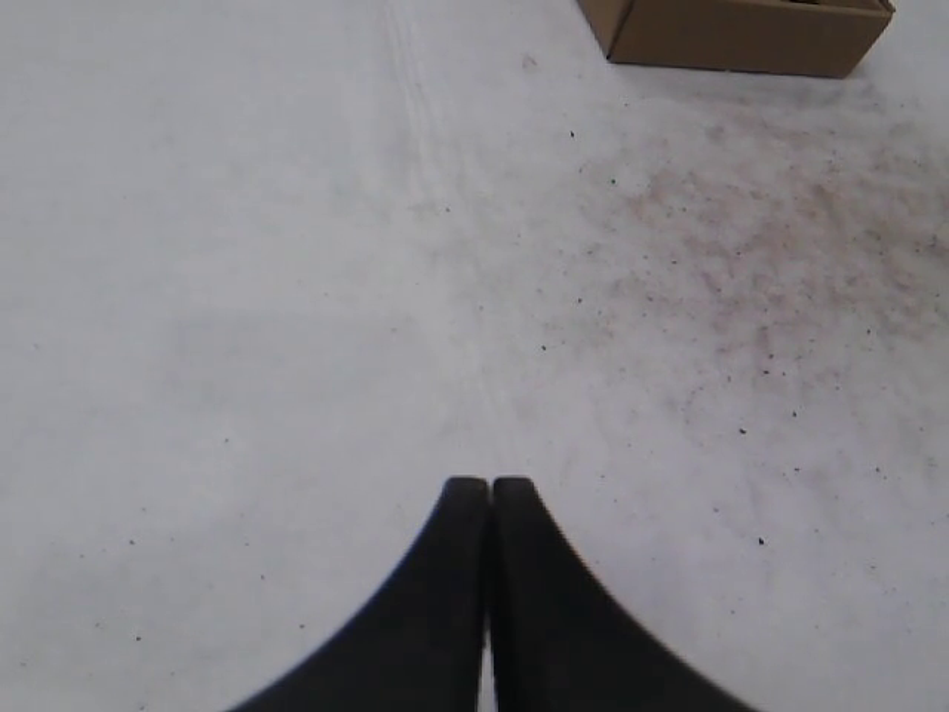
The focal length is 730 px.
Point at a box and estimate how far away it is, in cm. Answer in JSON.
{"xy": [740, 37], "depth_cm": 37.9}
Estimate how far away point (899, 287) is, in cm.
31.2
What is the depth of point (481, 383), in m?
0.236
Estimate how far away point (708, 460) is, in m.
0.236
